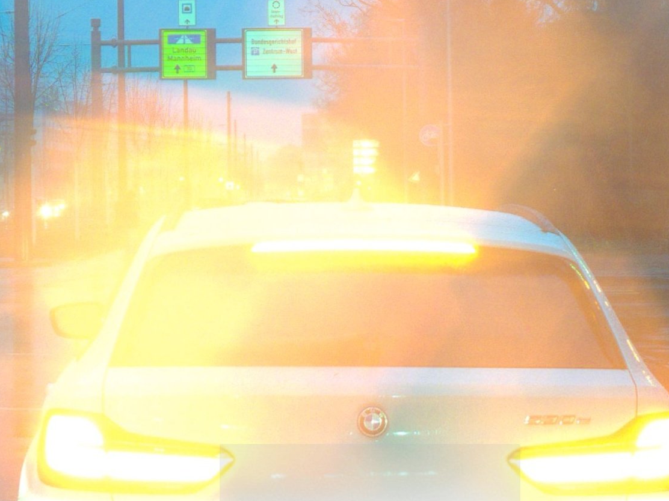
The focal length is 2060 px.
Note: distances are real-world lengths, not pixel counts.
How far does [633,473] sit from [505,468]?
30cm

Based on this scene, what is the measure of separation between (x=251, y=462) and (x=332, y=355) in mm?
325

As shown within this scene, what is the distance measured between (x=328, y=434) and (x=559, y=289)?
0.64 meters

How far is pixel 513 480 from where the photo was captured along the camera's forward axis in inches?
192

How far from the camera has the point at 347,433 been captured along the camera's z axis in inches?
191

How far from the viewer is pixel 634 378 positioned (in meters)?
4.91

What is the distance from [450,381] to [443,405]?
0.19 ft

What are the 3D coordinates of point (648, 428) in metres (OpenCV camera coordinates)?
(0.75, 0.42, 4.94)

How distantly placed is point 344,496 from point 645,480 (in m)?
0.71

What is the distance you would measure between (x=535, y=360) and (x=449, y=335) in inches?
8.3

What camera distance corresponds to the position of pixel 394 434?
487 centimetres

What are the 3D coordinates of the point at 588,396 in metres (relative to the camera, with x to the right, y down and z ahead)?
(0.60, 0.35, 4.92)

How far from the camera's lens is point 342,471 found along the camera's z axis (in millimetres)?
4839

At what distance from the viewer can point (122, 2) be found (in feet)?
226

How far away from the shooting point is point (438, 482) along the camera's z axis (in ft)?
16.0

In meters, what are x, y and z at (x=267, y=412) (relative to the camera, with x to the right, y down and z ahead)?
(-0.16, 0.38, 4.86)

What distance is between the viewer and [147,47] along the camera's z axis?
69021 mm

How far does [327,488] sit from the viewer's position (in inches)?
191
